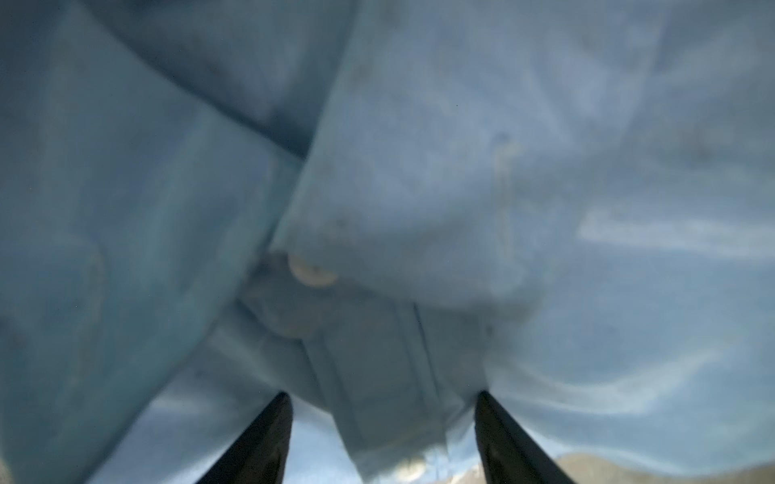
Along the gripper's own axes, the pale button near <415, 468> is offset from the fingertips by 1.3 cm to the right, 2.2 cm down and 0.8 cm back.
In the eye-in-hand camera, the up/down gap between the gripper's aim and the cloth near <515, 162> is 7.7 cm up.
To bring the tool in line with the cloth, nudge it right.
